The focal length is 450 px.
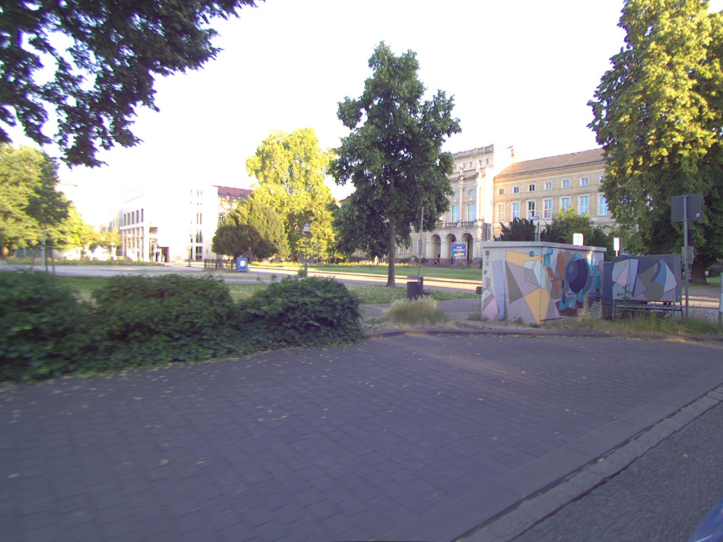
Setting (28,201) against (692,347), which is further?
(28,201)

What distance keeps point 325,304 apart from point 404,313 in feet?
8.65

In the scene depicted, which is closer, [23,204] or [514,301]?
[514,301]

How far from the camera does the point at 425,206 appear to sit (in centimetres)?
1810

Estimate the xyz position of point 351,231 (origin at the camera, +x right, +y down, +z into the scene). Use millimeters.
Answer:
(-376, -1522, 17925)

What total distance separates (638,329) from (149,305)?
887 centimetres

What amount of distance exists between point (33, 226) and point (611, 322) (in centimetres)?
8322

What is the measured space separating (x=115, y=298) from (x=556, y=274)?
26.7ft

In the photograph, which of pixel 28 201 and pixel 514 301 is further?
pixel 28 201

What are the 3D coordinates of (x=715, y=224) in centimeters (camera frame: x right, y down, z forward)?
(2426, -305, 2951)

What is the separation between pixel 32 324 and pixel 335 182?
13.6 m

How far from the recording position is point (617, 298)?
37.7ft

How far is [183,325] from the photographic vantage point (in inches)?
240

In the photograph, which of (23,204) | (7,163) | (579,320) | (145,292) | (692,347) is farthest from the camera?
(7,163)

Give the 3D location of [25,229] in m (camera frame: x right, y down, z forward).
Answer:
(-48.83, -5.89, 67.75)

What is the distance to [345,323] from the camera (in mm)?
7552

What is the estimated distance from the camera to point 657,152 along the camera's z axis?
30.4 metres

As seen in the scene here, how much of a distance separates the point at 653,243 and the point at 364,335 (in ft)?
112

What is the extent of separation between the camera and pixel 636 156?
99.9ft

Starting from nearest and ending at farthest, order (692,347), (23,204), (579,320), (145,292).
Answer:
1. (145,292)
2. (692,347)
3. (579,320)
4. (23,204)

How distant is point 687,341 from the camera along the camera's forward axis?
26.5 ft

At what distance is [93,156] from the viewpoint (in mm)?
10916

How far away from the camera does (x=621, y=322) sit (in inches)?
374
